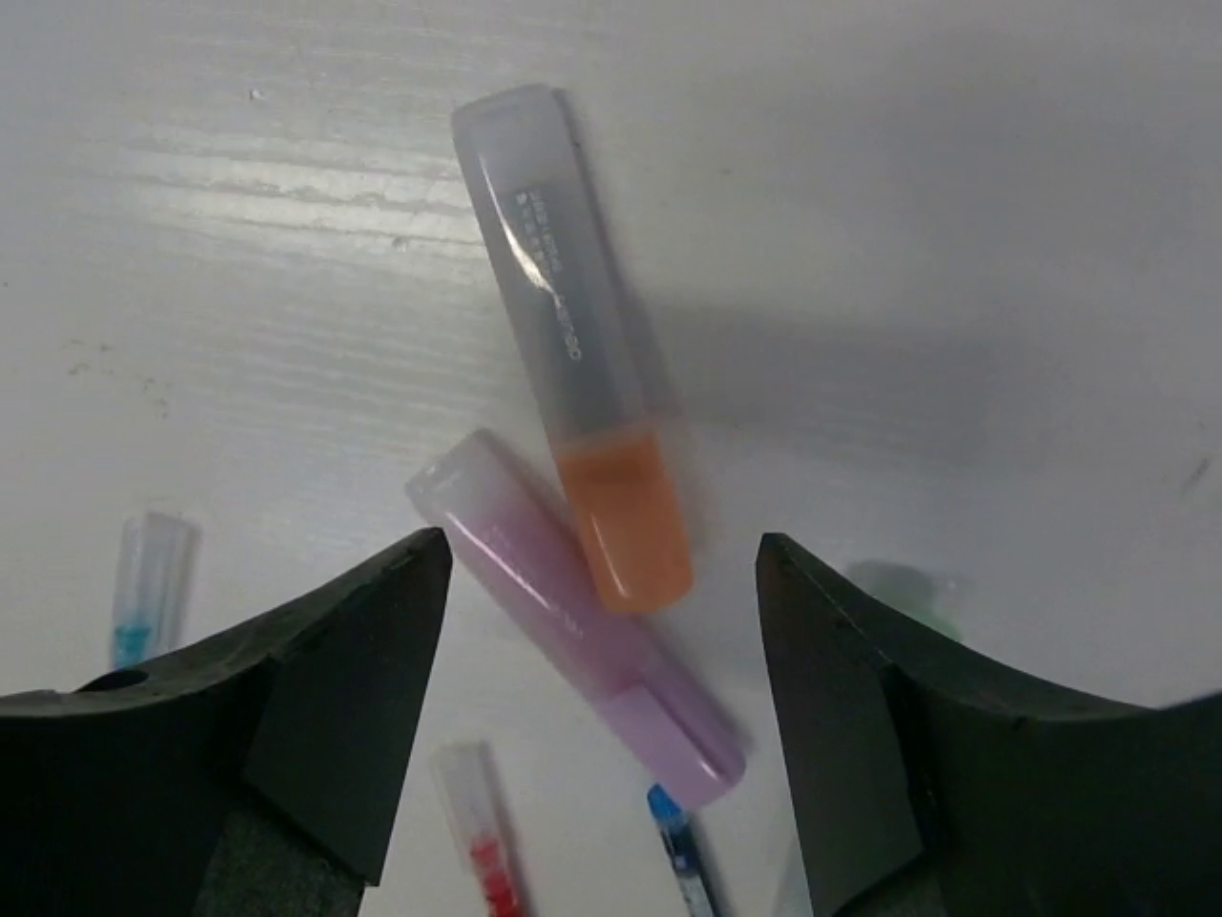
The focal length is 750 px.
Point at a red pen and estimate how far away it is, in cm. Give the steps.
Location: (461, 765)
Endpoints: (455, 838), (500, 827)
Size in the image = √((500 − 455)² + (838 − 827)²) = 46 px
Real size ≈ 1.4 cm
Depth = focal length × real size ÷ size in the image = 750 × 1.4 ÷ 46 = 22.8 cm
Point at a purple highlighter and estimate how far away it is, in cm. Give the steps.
Location: (506, 535)
Endpoints: (441, 457), (722, 794)
Size in the image = √((722 − 441)² + (794 − 457)²) = 439 px
Real size ≈ 11.5 cm
Depth = focal length × real size ÷ size in the image = 750 × 11.5 ÷ 439 = 19.6 cm
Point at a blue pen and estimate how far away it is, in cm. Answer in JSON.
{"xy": [673, 820], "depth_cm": 21.0}
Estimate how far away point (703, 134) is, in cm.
15.9
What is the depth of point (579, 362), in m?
0.171
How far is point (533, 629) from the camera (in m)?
0.192
